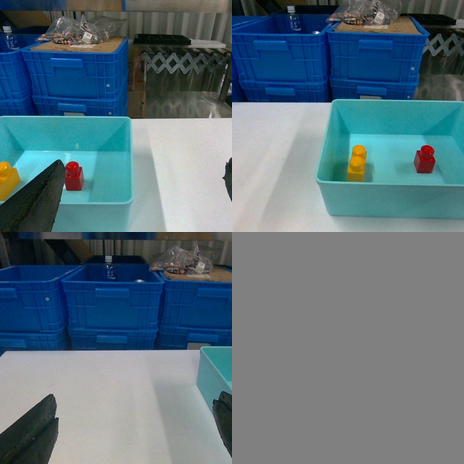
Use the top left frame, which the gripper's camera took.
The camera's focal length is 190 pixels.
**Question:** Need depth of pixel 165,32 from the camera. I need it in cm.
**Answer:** 194.9 cm

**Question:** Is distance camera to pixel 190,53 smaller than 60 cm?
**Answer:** no

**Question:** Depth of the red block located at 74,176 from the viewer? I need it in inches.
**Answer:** 14.6 in

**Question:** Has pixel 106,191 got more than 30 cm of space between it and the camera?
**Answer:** yes

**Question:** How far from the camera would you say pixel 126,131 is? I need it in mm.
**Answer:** 462 mm

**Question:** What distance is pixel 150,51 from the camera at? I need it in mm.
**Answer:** 1504 mm

